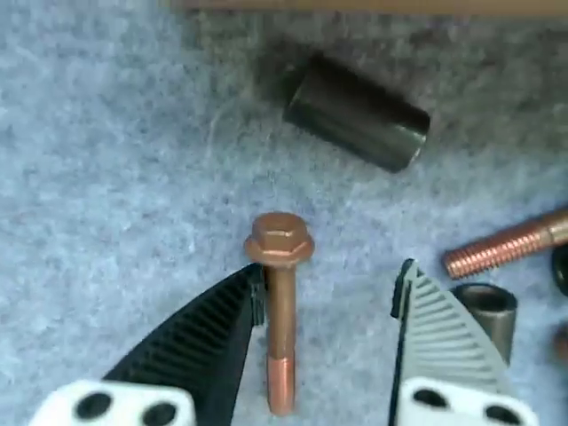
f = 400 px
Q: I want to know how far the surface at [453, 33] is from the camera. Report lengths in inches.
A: 4.0 in from the camera.
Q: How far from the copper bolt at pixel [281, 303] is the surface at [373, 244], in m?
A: That's roughly 0.033 m.
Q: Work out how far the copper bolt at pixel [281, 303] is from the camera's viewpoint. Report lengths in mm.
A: Around 119 mm.
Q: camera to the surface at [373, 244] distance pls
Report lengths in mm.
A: 124 mm or so.
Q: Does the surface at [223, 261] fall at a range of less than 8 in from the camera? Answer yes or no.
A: Yes
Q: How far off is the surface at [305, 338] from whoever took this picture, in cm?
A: Its depth is about 13.6 cm.
